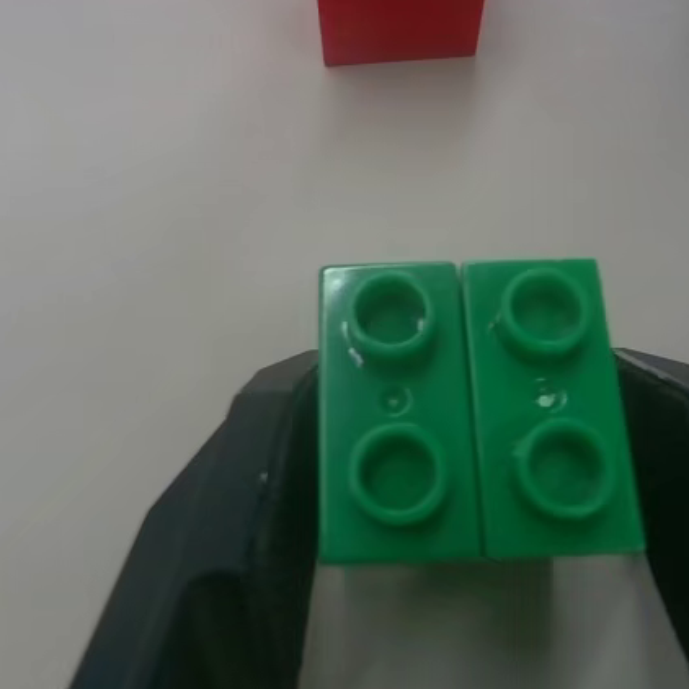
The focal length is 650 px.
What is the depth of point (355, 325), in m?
0.078
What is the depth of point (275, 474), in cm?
6.6
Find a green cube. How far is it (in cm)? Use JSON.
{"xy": [554, 467], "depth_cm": 7.4}
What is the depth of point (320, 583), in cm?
9.0
